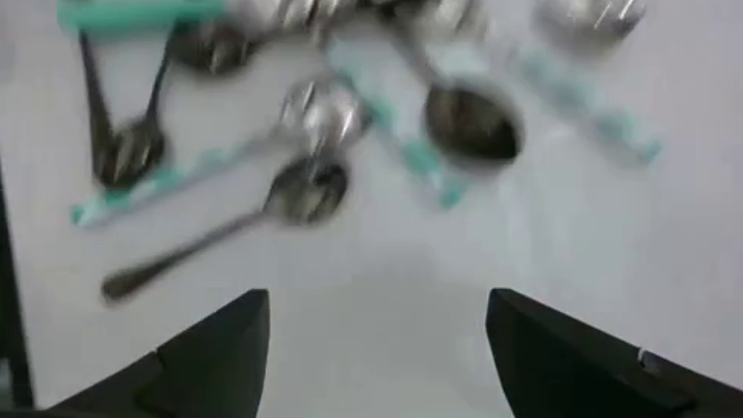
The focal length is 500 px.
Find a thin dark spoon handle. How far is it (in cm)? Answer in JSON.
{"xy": [131, 278], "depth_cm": 31.0}
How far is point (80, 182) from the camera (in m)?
0.323
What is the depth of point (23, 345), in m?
0.317
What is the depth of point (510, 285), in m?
0.281
